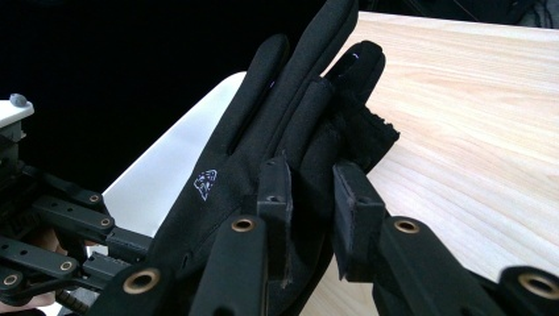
### How much distance separates the camera from the surface at (78, 275)?
Roughly 15.6 centimeters from the viewpoint.

### Find the glove. Give the pixel, then the depth in cm.
(264, 132), 11.2 centimeters

